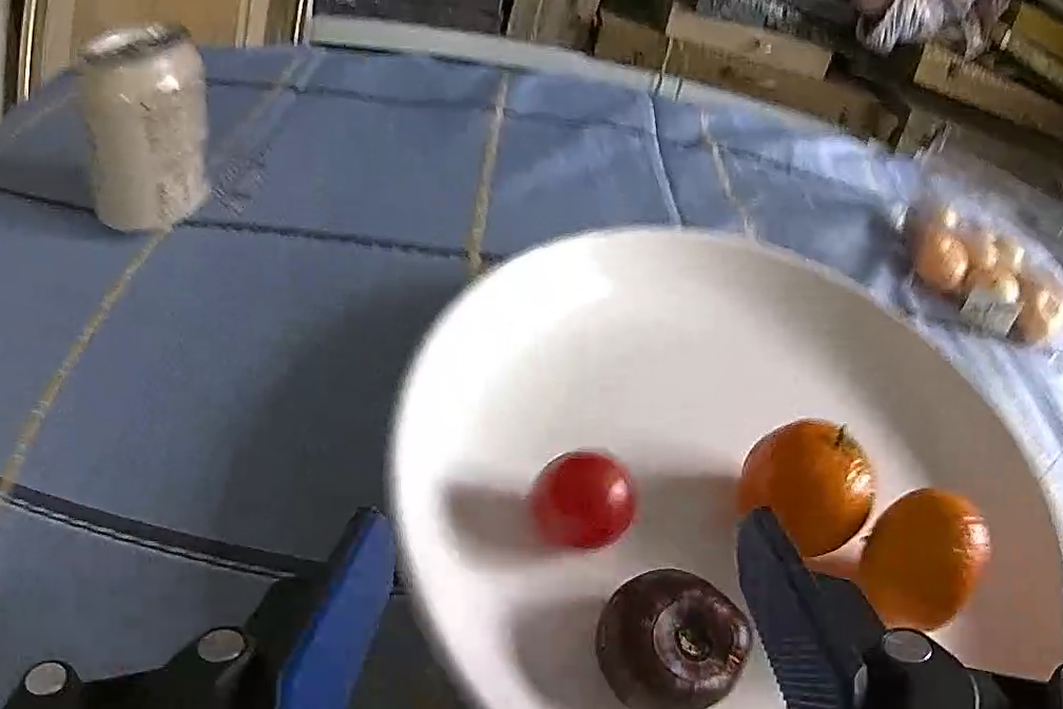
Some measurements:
(1) Where would you grab the large yellow-orange fruit at column 807, row 468, its left or right side, to pull it in toward the middle of the image?
Solution: left
(2) To push the cherry tomato at column 584, row 492 away from the white can at column 139, row 78, should I put my hand on the left or right side of the cherry tomato at column 584, row 492, as seen from the camera?
Solution: left
(3) Which way should the wrist shift in the image, right or left, to go from hovering above the white can at column 139, row 78 to hovering above the dark fruit at column 672, row 639?
Solution: right
(4) Looking through the camera, which side of the cherry tomato at column 584, row 492 does the large yellow-orange fruit at column 807, row 468 sit on, right or left?
Solution: right
